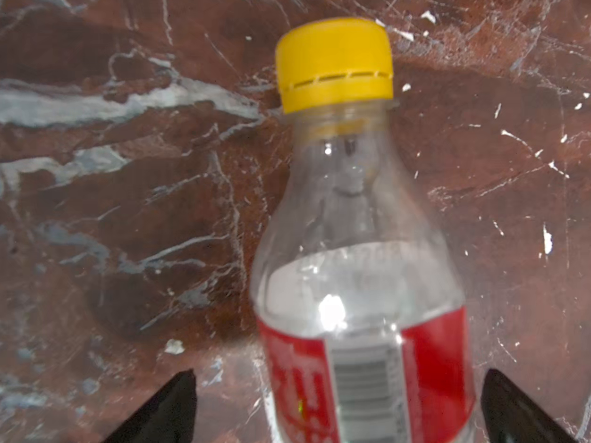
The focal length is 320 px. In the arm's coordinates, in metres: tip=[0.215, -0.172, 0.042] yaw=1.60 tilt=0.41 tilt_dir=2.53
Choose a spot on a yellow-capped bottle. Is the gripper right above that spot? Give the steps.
Yellow-capped bottle: at (357, 319)
Going straight down, the gripper lands at: (335, 392)
Error right in the picture ≈ -0.001 m
Error up in the picture ≈ 0.033 m
Picture right, in the arm's axes = (cos(yaw), sin(yaw)) = (cos(1.60), sin(1.60)) = (-0.029, 1.000)
Picture up, in the arm's axes = (-sin(yaw), cos(yaw)) = (-1.000, -0.029)
Move = error right * picture right + error up * picture up = -0.001 * (-0.029, 1.000) + 0.033 * (-1.000, -0.029) = (-0.033, -0.002) m
New position = tip + move = (0.215, -0.172) + (-0.033, -0.002) = (0.182, -0.174) m
Distance to move = sqrt((-0.033)^2 + (-0.002)^2) = 0.033 m
Lined up (within 0.02 m)? 0.033 >= 0.02, so no
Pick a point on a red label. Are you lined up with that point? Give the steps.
Red label: at (435, 369)
Going straight down, the gripper lands at: (335, 392)
Error right in the picture ≈ 0.016 m
Error up in the picture ≈ 0.022 m
Picture right, in the arm's axes = (cos(yaw), sin(yaw)) = (cos(1.60), sin(1.60)) = (-0.029, 1.000)
Picture up, in the arm's axes = (-sin(yaw), cos(yaw)) = (-1.000, -0.029)
Move = error right * picture right + error up * picture up = 0.016 * (-0.029, 1.000) + 0.022 * (-1.000, -0.029) = (-0.022, 0.015) m
New position = tip + move = (0.215, -0.172) + (-0.022, 0.015) = (0.193, -0.157) m
Distance to move = sqrt((-0.022)^2 + 0.015^2) = 0.027 m
Lined up (within 0.02 m)? 0.027 >= 0.02, so no
